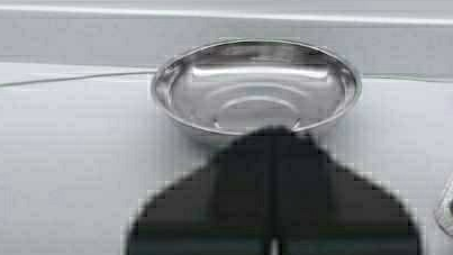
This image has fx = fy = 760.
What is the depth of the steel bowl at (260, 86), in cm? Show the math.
Physical size ≈ 26.2 cm
Endpoints: (158, 104), (354, 70)
Size in pixels = √((354 - 158)² + (104 - 70)²) = 199 px
Distance from the camera = focal length · physical size / size in pixels = 760 · 26.2 / 199 = 100.1 cm
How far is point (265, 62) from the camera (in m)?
1.059
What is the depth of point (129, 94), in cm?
105.6
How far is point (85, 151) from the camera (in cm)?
92.8
